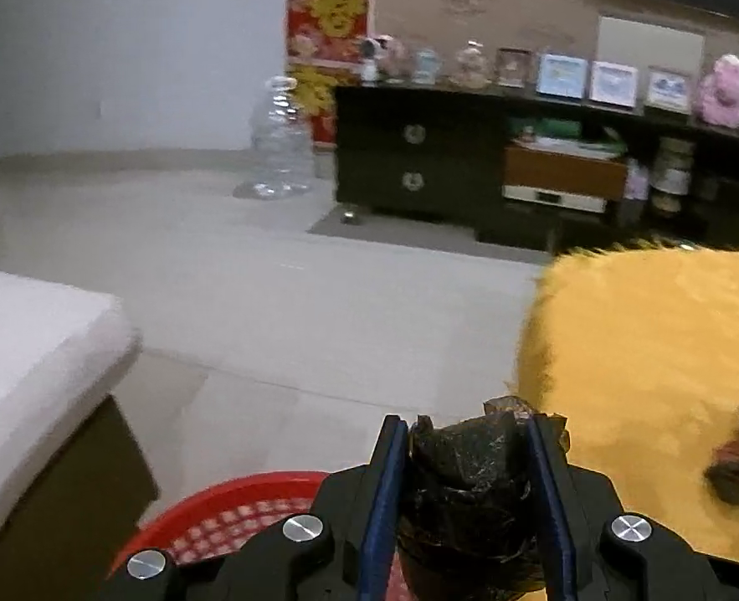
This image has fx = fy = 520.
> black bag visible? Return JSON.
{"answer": true}
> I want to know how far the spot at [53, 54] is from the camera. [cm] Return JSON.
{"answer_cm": 222.8}
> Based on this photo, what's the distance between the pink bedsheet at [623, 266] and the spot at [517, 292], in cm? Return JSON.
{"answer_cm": null}
